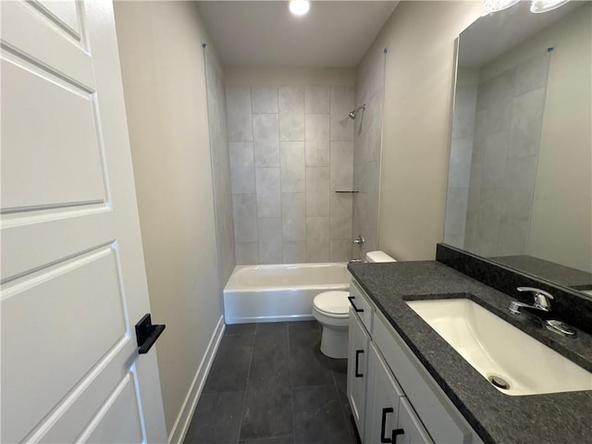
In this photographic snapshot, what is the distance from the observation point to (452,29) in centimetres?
122

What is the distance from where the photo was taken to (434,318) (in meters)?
0.95

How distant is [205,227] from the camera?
1862 mm

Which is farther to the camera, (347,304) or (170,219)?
(347,304)

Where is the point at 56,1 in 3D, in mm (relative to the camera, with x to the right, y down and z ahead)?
(-484, -446, 484)

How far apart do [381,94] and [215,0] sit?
1.41 meters

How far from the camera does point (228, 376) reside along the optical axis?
1763mm

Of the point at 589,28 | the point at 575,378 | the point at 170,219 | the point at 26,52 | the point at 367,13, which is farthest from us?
the point at 367,13

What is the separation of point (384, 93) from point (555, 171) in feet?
4.76

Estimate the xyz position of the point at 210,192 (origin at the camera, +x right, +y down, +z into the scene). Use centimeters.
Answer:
(-71, -24, 199)

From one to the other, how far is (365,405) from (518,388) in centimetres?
65

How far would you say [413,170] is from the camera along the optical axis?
1.60 m

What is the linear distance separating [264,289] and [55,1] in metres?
2.22

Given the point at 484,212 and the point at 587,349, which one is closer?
the point at 587,349

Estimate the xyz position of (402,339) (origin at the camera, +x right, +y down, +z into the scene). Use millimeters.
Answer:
(340, 375, 761)

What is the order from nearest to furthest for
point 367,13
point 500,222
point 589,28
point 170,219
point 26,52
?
1. point 26,52
2. point 589,28
3. point 500,222
4. point 170,219
5. point 367,13

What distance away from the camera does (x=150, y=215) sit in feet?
3.49

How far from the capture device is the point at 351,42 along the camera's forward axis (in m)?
2.18

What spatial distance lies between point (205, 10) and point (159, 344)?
221cm

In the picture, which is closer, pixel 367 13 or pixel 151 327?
pixel 151 327

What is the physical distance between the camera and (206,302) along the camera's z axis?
1853mm

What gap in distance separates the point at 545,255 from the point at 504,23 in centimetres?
95

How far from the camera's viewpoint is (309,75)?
2670 millimetres
